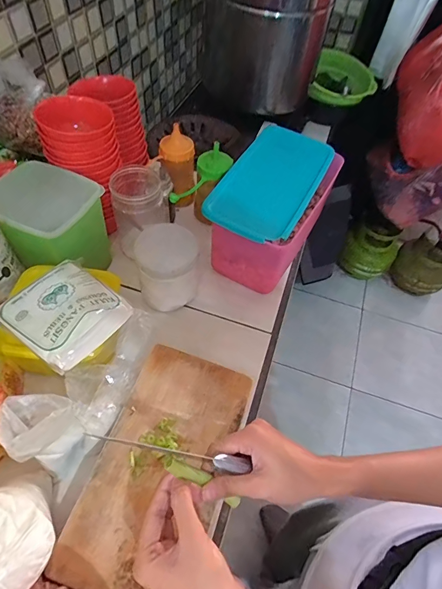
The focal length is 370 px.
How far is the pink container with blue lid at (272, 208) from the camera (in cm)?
60.9
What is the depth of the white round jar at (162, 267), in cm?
53.5
